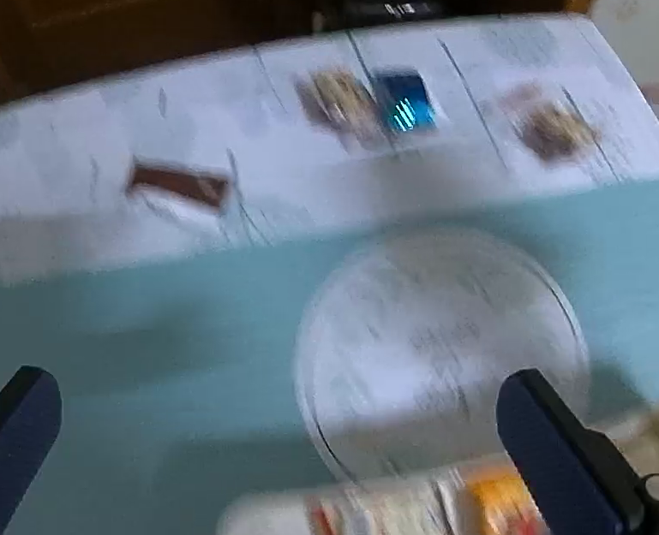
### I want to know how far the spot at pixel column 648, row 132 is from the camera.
About 42.3 cm from the camera.

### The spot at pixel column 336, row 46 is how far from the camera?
Looks like 46.1 cm.

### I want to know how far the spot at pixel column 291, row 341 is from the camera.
Its depth is about 35.1 cm.

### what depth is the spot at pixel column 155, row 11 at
The camera is 121.1 cm from the spot at pixel column 155, row 11.

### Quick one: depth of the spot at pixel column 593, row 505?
Estimated at 7.2 cm.

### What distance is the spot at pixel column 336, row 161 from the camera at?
It's 40.8 cm away.

